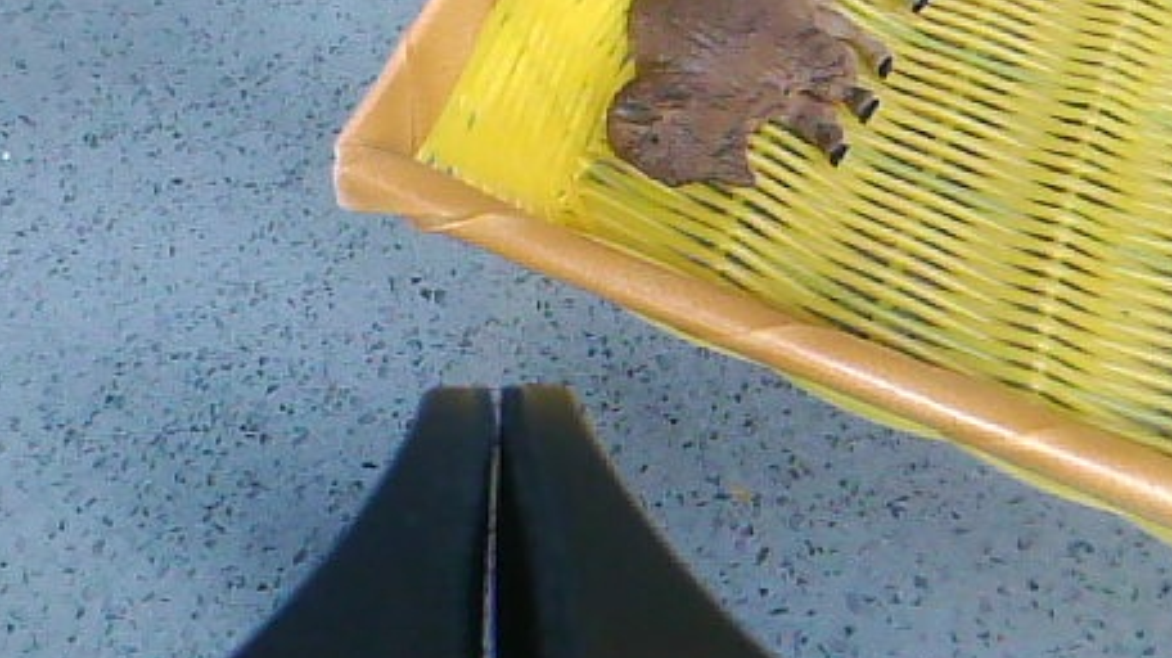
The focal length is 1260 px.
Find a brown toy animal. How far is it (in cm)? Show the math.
Pixel: (741, 37)
Edges: (630, 17), (868, 112)
Size in the image = √((868 - 630)² + (112 - 17)²) = 256 px
Physical size ≈ 5.9 cm
Depth = focal length · physical size / size in the image = 1260 · 5.9 / 256 = 29.0 cm
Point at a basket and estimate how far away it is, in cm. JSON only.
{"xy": [1055, 268], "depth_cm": 28.8}
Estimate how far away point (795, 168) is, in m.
0.30
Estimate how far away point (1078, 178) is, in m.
0.30
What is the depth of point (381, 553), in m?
0.08
